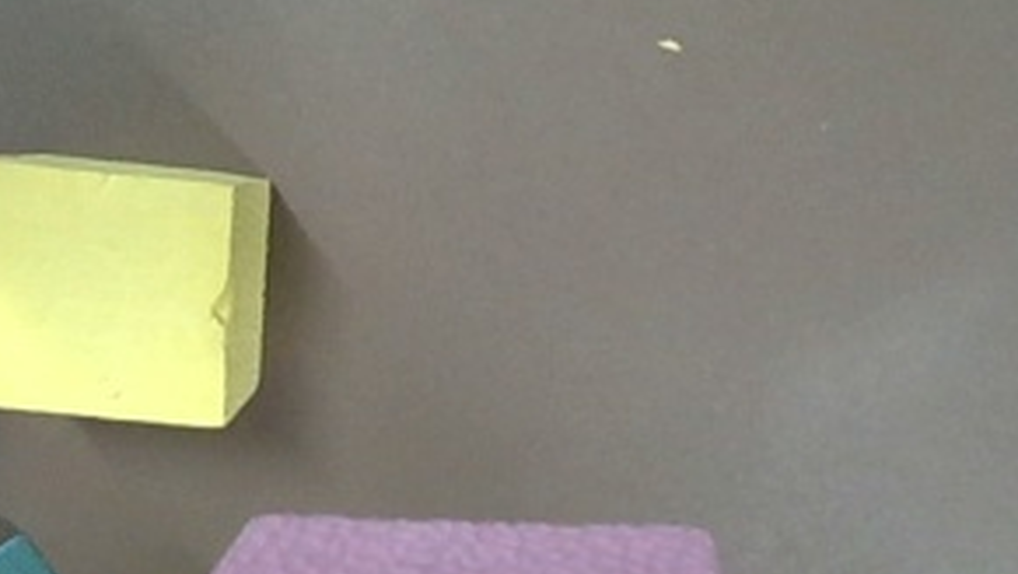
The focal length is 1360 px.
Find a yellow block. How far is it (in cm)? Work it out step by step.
Location: (117, 274)
Endpoints: (103, 418), (124, 163)
Span in the image = √((124 − 103)² + (418 − 163)²) = 256 px
True span ≈ 6.1 cm
Depth = focal length × true span ÷ span in the image = 1360 × 6.1 ÷ 256 = 32.4 cm
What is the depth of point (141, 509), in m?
0.39
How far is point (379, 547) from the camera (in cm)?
15.9
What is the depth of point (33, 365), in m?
0.32
